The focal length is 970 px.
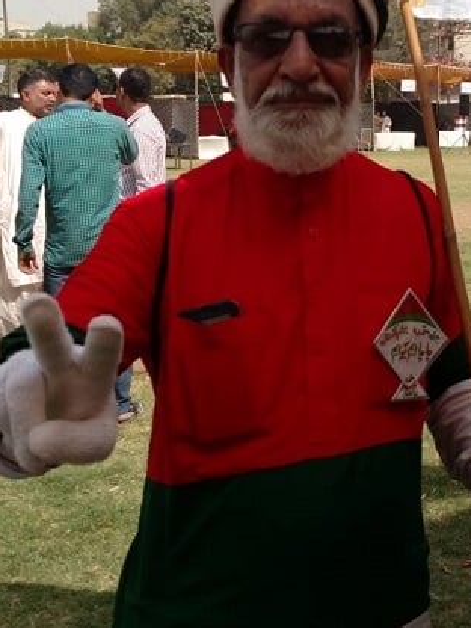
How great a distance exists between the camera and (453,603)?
393cm

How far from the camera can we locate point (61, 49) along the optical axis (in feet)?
73.9

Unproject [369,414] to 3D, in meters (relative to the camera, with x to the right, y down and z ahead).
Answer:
(0.24, 0.18, 1.71)

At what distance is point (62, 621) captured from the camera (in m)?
4.00

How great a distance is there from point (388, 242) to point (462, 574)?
273 centimetres

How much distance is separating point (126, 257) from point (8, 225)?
5.65 metres

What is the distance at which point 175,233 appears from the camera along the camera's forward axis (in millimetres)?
1734

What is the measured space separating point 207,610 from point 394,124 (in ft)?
142

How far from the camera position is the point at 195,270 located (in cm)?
170

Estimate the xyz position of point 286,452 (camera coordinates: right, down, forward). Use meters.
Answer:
(0.09, 0.23, 1.67)

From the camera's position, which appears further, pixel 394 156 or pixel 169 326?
pixel 394 156

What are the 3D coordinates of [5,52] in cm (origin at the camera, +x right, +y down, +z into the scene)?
(-542, -619, 2309)

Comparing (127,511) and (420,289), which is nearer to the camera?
(420,289)

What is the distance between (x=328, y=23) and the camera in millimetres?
1711

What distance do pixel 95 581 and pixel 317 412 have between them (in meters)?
2.87

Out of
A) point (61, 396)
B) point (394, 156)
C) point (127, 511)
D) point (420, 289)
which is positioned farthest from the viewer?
point (394, 156)

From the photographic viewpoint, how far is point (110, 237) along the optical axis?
5.76 ft

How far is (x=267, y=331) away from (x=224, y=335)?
0.25 ft

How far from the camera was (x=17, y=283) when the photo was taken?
274 inches

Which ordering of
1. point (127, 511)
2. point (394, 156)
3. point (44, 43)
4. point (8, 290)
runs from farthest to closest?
point (394, 156)
point (44, 43)
point (8, 290)
point (127, 511)

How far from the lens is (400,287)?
1.76 metres

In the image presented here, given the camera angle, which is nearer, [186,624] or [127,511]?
[186,624]

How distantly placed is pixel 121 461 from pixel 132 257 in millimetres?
4032
